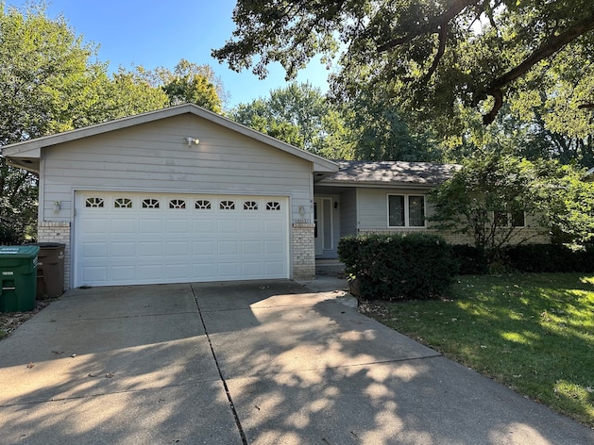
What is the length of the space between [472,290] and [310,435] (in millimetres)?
6991

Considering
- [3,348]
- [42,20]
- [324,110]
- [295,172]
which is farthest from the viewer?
[324,110]

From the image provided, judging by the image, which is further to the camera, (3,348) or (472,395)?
(3,348)

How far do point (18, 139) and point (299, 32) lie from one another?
43.9ft

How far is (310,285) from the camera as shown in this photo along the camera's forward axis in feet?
30.7

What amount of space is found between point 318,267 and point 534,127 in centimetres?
2666

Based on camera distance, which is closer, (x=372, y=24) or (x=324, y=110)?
(x=372, y=24)

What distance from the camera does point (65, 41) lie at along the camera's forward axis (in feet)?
57.7

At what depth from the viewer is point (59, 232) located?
27.7ft

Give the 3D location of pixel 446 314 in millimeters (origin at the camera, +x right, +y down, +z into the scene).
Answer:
(2579, 1591, 6385)

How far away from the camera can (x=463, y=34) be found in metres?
10.1

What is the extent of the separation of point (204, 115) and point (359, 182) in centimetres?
533

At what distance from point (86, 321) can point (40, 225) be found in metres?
3.78

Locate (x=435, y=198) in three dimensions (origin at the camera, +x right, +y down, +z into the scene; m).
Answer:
(4.47, -0.78, 11.91)

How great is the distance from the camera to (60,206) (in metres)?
8.53

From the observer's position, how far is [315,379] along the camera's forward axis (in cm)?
376

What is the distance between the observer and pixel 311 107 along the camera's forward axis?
40.3 m

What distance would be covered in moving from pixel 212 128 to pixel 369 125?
60.2 ft

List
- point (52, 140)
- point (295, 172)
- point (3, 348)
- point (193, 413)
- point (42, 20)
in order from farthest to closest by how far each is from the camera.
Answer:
point (42, 20)
point (295, 172)
point (52, 140)
point (3, 348)
point (193, 413)

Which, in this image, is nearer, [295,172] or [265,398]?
[265,398]

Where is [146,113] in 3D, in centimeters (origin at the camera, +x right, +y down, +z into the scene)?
(-364, -264, 899)

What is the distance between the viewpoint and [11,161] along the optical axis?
8865 mm

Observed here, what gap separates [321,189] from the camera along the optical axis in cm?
1368
